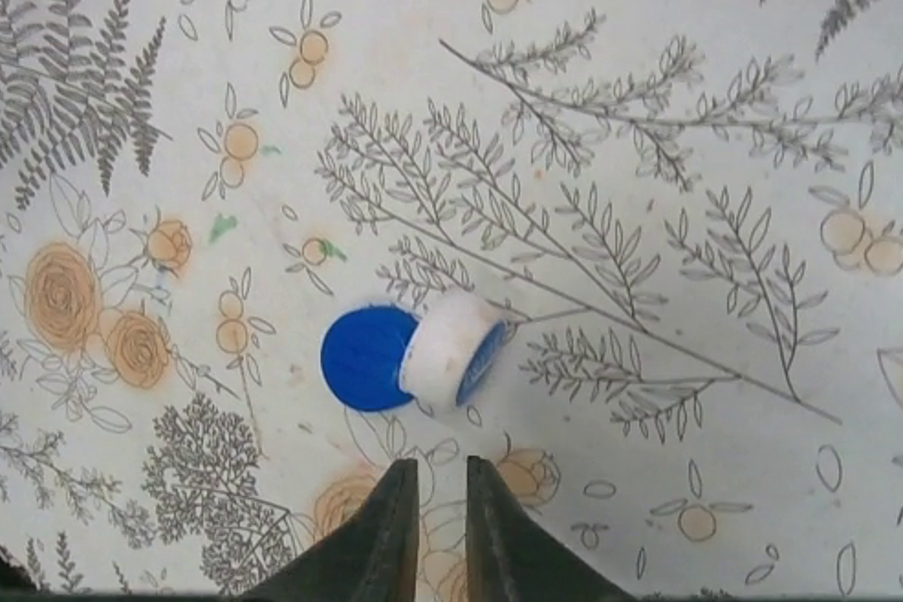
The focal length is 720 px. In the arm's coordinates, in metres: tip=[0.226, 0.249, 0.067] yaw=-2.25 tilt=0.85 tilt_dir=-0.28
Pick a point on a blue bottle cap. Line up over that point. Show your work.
Blue bottle cap: at (365, 343)
Spot straight below the gripper: (524, 434)
Offset right in the image ≈ -0.042 m
Offset up in the image ≈ 0.025 m
Image right, in the arm's axes = (cos(yaw), sin(yaw)) = (cos(-2.25), sin(-2.25)) = (-0.628, -0.778)
Image up, in the arm's axes = (-sin(yaw), cos(yaw)) = (0.778, -0.628)
Move = offset right · image right + offset up · image up = -0.042 · (-0.628, -0.778) + 0.025 · (0.778, -0.628) = (0.046, 0.017) m
Target = tip + move = (0.226, 0.249) + (0.046, 0.017) = (0.272, 0.266) m
Length of the move = √(0.046² + 0.017²) = 0.049 m
Lined up before the move (within 0.02 m)? 0.049 ≥ 0.02, so no
